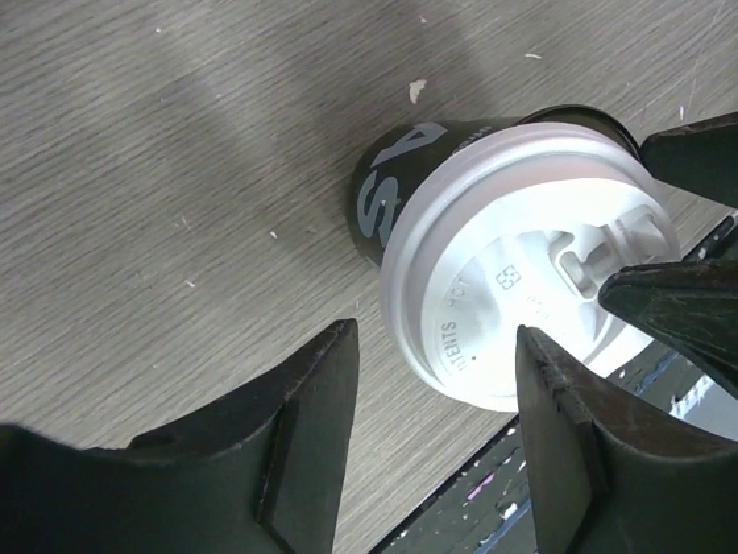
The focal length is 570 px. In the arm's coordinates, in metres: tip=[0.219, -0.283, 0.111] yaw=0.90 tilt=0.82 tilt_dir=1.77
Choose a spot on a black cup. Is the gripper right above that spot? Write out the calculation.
Black cup: pixel (403, 157)
Spot straight below the gripper: (434, 331)
Error right in the picture ≈ 0.027 m, ignoring height (the point only appears left of the landing spot because of the viewpoint)
Error up in the picture ≈ 0.038 m
Picture right, in the arm's axes = (cos(yaw), sin(yaw)) = (cos(0.90), sin(0.90)) = (0.622, 0.783)
Picture up, in the arm's axes = (-sin(yaw), cos(yaw)) = (-0.783, 0.622)
Move = error right * picture right + error up * picture up = 0.027 * (0.622, 0.783) + 0.038 * (-0.783, 0.622) = (-0.013, 0.045) m
New position = tip + move = (0.219, -0.283) + (-0.013, 0.045) = (0.206, -0.238) m
Distance to move = sqrt((-0.013)^2 + 0.045^2) = 0.047 m
Lined up (within 0.02 m)? 0.047 >= 0.02, so no
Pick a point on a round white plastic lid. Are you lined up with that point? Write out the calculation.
Round white plastic lid: pixel (535, 213)
Spot straight below the gripper: (434, 331)
Error right in the picture ≈ 0.021 m
Error up in the picture ≈ 0.031 m
Picture right, in the arm's axes = (cos(yaw), sin(yaw)) = (cos(0.90), sin(0.90)) = (0.622, 0.783)
Picture up, in the arm's axes = (-sin(yaw), cos(yaw)) = (-0.783, 0.622)
Move = error right * picture right + error up * picture up = 0.021 * (0.622, 0.783) + 0.031 * (-0.783, 0.622) = (-0.011, 0.036) m
New position = tip + move = (0.219, -0.283) + (-0.011, 0.036) = (0.208, -0.247) m
Distance to move = sqrt((-0.011)^2 + 0.036^2) = 0.038 m
Lined up (within 0.02 m)? 0.038 >= 0.02, so no
